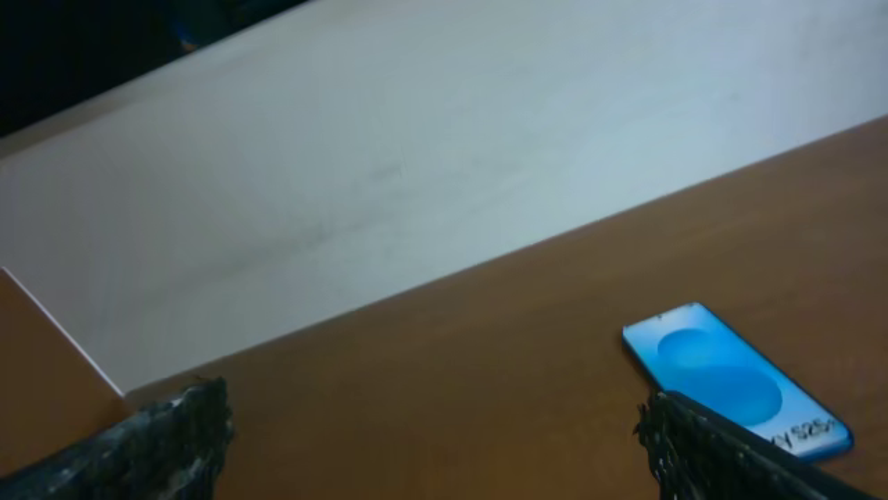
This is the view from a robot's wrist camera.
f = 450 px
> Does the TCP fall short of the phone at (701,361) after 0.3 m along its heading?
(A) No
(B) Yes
A
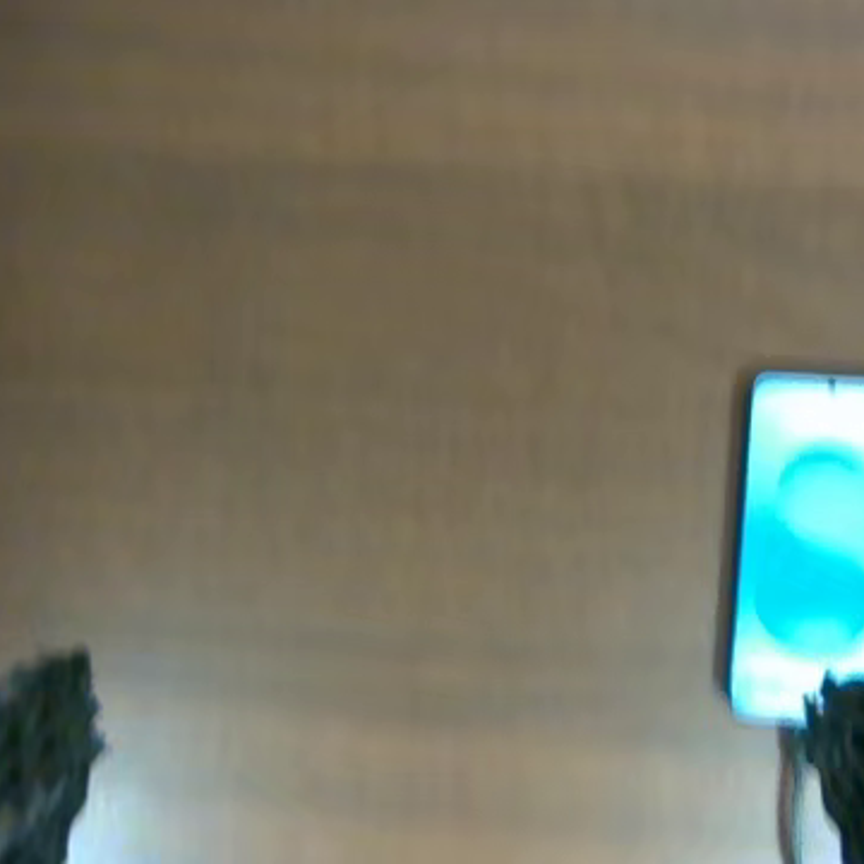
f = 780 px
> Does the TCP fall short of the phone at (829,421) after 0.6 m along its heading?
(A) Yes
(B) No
B
